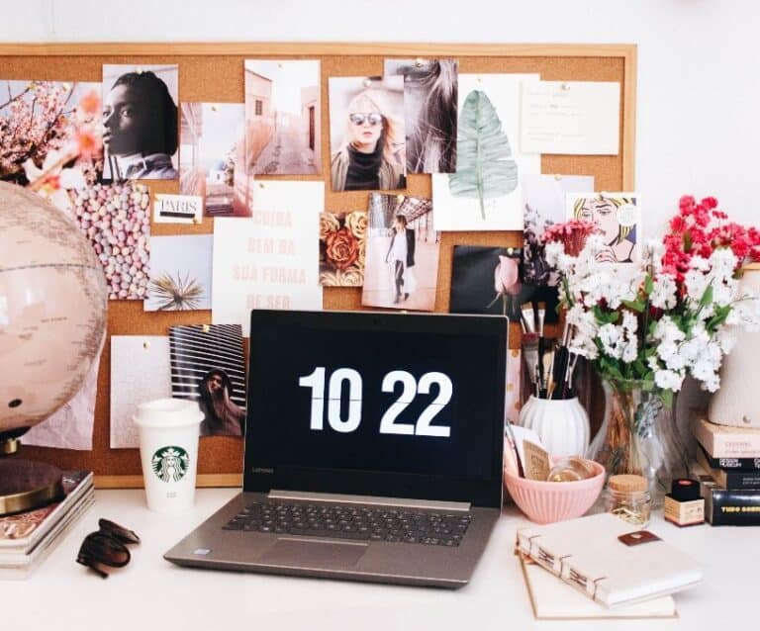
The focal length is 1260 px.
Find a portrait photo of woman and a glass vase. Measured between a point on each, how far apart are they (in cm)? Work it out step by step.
Portrait photo of woman: at (367, 134), depth ≈ 165.2 cm
Glass vase: at (639, 436), depth ≈ 154.8 cm
Gap across the image ≈ 51.0 cm
Depth gap = 165.2 - 154.8 = 10.4 cm
Total distance = √(gap across the image² + depth gap²) = √(51.0² + 10.4²) = 52.0 cm
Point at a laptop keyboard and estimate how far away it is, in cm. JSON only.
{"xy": [352, 522], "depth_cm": 148.1}
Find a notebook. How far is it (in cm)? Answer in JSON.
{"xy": [366, 450], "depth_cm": 157.2}
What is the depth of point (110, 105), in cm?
165.1
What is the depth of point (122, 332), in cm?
167.5
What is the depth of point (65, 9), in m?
1.653
